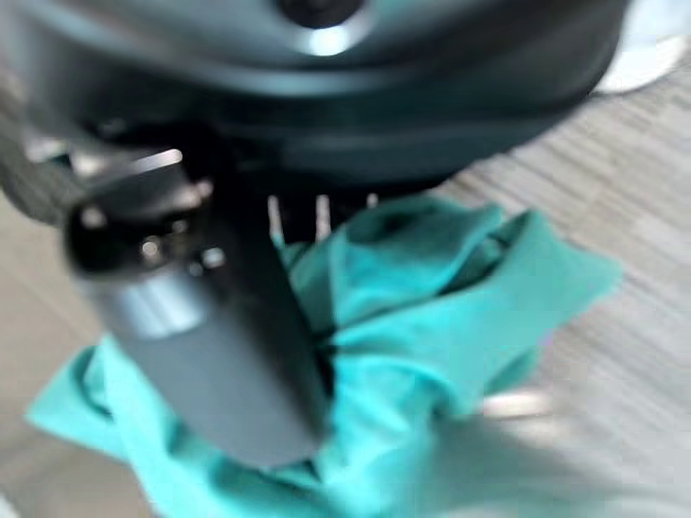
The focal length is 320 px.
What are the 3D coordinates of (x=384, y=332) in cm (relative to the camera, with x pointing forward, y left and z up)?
(8.5, -1.1, -1.6)

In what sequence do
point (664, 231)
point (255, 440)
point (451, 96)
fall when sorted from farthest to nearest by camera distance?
point (664, 231) > point (255, 440) > point (451, 96)

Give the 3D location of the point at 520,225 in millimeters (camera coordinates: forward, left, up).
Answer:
(99, -54, 14)

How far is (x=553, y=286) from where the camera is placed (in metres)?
0.10

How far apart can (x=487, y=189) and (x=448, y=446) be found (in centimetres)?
61.2

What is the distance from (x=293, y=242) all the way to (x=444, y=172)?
0.228ft

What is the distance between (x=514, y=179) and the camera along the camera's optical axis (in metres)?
0.61

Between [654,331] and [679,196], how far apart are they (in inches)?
9.15

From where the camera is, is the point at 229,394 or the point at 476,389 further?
the point at 476,389

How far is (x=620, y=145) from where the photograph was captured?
56.9cm

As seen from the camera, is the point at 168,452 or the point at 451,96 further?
the point at 168,452

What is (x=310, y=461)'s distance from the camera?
95 mm

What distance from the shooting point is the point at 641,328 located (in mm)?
557

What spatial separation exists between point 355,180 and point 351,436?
6.8 cm

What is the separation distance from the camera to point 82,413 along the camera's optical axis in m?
0.11

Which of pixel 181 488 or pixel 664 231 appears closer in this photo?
pixel 181 488

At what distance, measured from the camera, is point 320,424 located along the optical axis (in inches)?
3.20

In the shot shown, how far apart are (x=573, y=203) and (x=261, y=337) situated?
69.0 centimetres

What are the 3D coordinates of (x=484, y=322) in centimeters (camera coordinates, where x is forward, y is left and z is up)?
(9.3, -4.0, -1.5)

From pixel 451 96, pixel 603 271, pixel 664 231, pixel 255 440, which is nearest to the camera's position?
pixel 451 96

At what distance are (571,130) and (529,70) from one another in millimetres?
694

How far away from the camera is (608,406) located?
0.57 metres

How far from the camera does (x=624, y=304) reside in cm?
56.5
